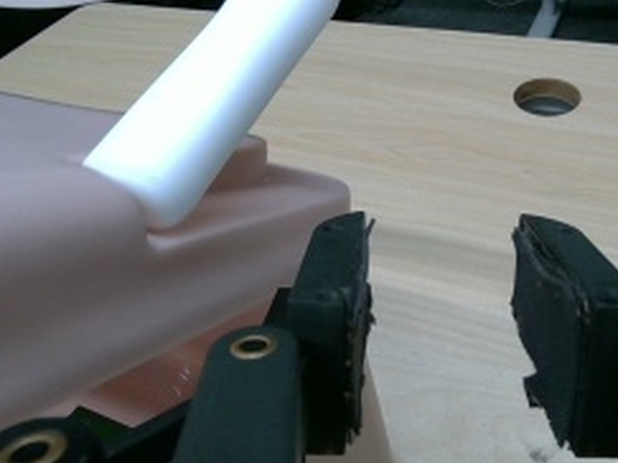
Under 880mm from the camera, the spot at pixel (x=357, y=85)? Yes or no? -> yes
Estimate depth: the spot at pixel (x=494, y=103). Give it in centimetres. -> 39.7
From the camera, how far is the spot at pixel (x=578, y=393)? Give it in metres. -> 0.072
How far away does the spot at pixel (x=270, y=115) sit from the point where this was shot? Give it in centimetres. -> 44.8
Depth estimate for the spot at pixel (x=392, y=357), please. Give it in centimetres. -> 27.8
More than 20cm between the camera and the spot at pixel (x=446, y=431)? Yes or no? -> yes
